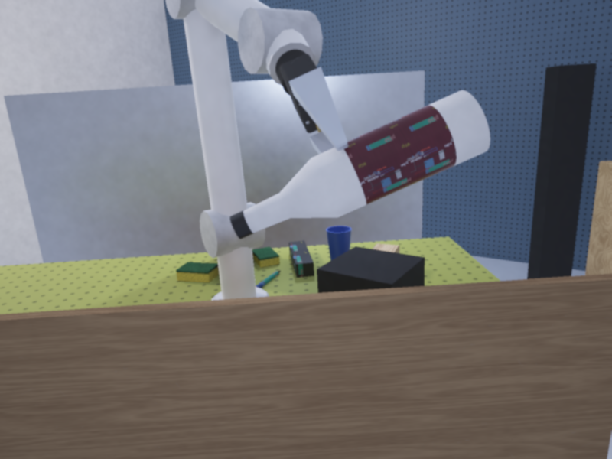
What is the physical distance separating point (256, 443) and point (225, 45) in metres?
0.680

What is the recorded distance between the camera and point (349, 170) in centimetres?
47.3

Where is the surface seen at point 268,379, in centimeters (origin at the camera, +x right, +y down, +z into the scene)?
(-5.6, 22.1, 64.1)

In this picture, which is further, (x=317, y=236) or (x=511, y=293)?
(x=317, y=236)

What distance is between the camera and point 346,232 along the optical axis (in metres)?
1.099

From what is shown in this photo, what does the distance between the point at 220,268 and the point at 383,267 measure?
34.2cm

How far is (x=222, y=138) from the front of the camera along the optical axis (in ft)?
2.652

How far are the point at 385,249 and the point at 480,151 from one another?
61.6 centimetres

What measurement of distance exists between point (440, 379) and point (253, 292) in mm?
410

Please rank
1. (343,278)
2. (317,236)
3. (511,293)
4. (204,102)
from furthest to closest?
(317,236) → (343,278) → (204,102) → (511,293)

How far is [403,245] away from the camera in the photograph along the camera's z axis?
1.288 meters

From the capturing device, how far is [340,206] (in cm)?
48.5

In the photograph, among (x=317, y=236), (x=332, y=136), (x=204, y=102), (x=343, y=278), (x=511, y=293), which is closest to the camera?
(x=332, y=136)

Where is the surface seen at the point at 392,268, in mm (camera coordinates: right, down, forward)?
(181, 83, 921)

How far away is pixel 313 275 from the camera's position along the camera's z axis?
3.616 feet

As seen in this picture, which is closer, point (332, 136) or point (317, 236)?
point (332, 136)

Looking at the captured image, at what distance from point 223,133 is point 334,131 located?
375mm

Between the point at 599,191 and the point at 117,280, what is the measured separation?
6.263 feet

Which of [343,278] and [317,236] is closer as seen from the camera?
[343,278]

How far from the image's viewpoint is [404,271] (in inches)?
35.63

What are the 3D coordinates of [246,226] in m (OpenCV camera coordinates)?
(-0.068, -0.004, 0.501)

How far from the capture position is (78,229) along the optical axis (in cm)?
163.4

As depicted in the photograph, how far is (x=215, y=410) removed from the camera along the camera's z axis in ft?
2.141
